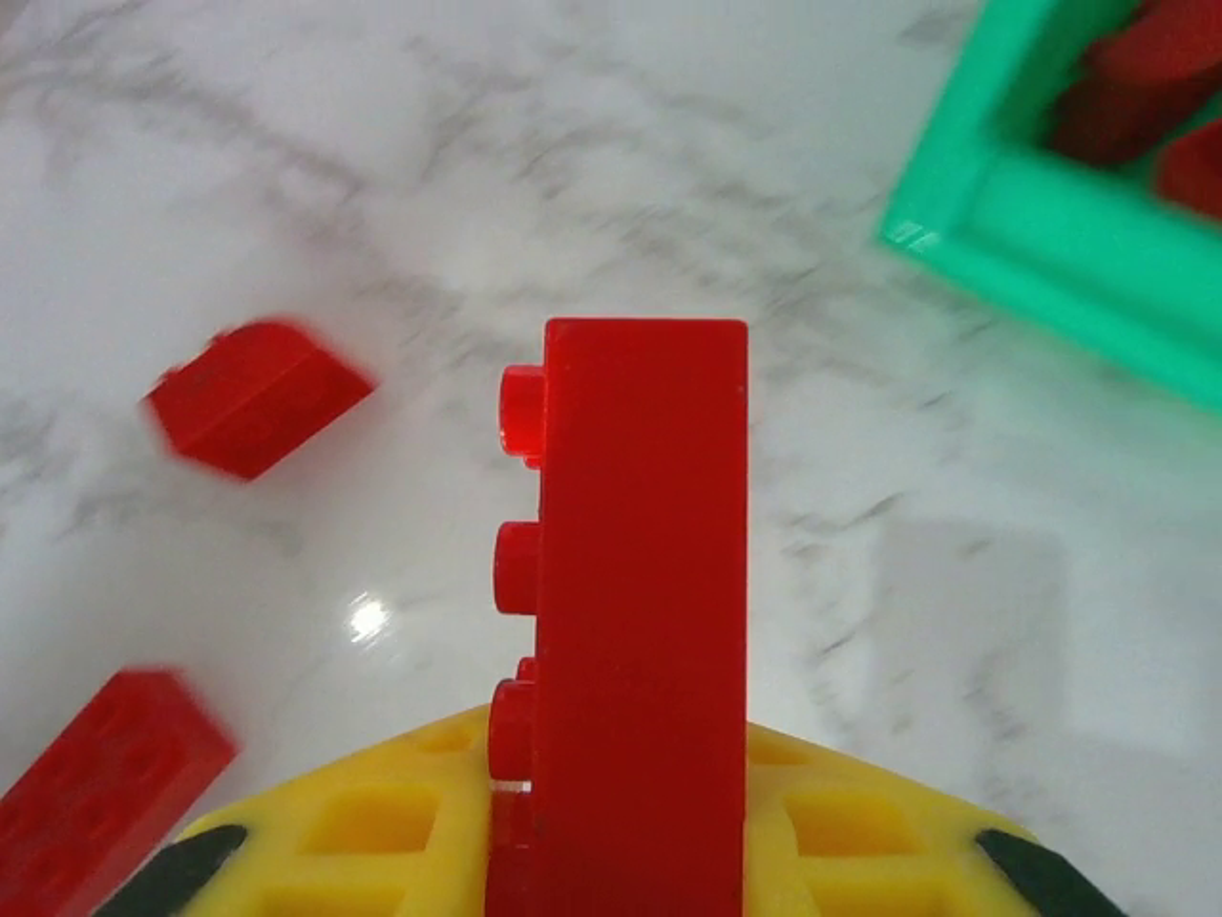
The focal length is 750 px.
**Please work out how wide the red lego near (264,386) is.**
Approx. 45 mm.

